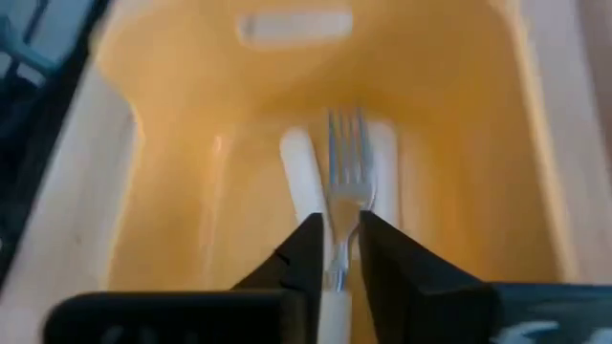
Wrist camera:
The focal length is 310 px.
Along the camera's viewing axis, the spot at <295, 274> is 6.3 cm out.
